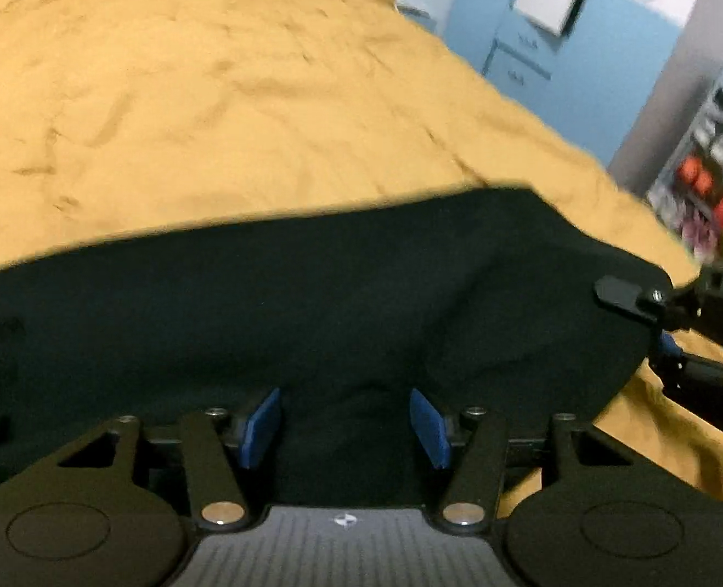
Input: Find the yellow bedspread. Give the pixel, then the depth in cm. (Use missing if it's out of view.)
Output: (177, 95), 35 centimeters
Input: Depth estimate for the surface at (315, 200), please. Give it in cm. A rough figure will do.
Output: 27
Input: closest to cam between the surface at (266, 241) and the surface at (478, 98)?
Output: surface at (266, 241)
